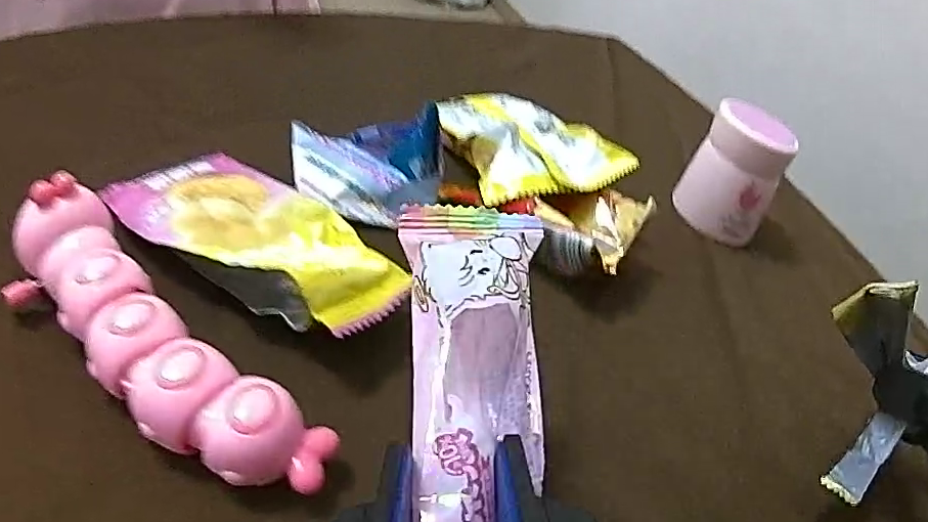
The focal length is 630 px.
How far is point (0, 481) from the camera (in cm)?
14.7
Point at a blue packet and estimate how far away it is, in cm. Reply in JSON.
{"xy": [362, 164], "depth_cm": 26.0}
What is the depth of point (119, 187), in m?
0.230
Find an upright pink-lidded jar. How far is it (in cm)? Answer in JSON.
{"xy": [736, 169], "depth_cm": 30.1}
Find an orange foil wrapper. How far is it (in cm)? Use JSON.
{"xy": [603, 230], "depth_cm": 26.5}
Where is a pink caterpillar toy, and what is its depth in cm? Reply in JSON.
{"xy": [158, 343], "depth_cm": 17.0}
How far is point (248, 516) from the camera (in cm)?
16.4
